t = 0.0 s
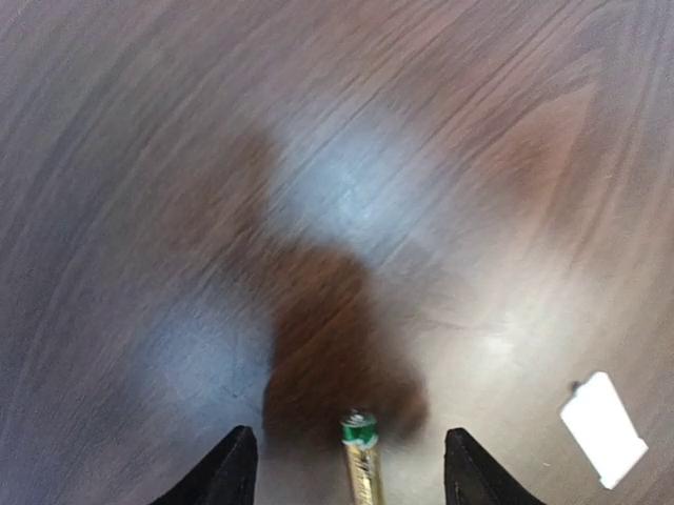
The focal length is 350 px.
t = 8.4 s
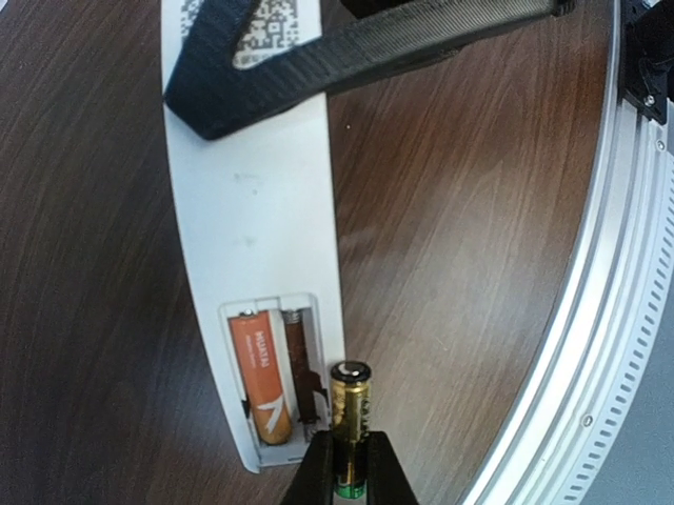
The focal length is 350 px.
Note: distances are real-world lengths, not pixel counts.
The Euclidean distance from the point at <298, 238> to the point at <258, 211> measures 1.0 centimeters.
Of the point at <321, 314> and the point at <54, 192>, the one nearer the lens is the point at <321, 314>.
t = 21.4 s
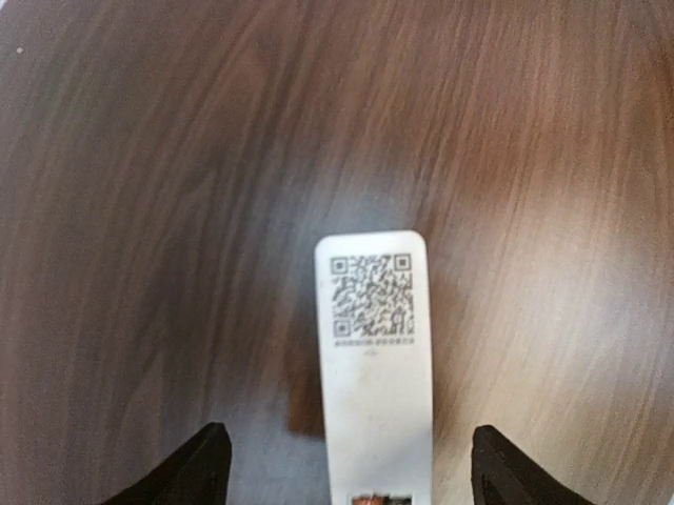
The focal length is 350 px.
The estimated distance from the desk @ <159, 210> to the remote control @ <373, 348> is 11.1 centimeters.
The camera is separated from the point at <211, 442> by 8.2 centimeters.
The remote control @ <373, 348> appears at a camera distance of 10.7 centimeters.
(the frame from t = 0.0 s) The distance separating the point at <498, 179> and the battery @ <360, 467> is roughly 10.6 centimeters.
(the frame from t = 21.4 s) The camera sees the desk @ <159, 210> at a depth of 14.4 centimeters.
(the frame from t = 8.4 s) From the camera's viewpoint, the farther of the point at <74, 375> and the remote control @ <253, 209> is the point at <74, 375>.
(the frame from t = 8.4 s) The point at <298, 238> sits 7.7 centimeters from the camera.
